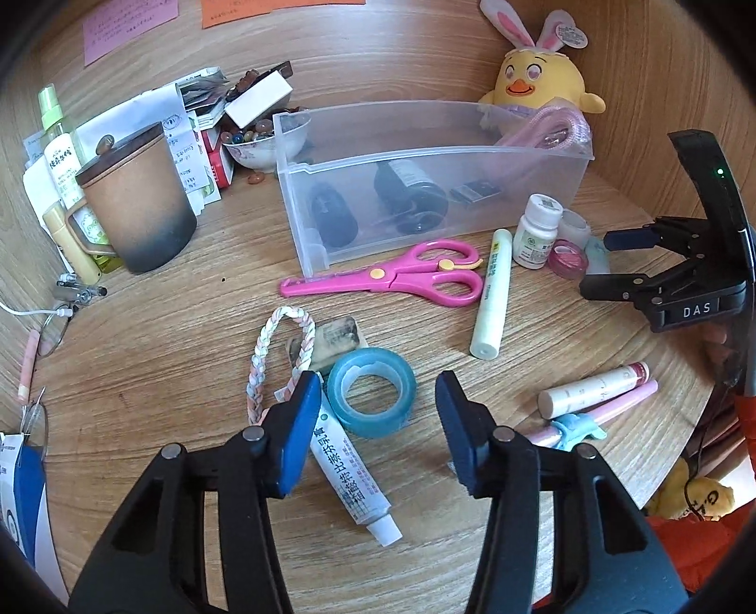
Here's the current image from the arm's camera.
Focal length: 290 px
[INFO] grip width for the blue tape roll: 38 mm
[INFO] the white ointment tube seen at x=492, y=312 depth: 149 mm
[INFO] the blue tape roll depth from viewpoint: 133 mm
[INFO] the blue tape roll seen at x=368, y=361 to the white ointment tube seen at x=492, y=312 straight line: 72 mm
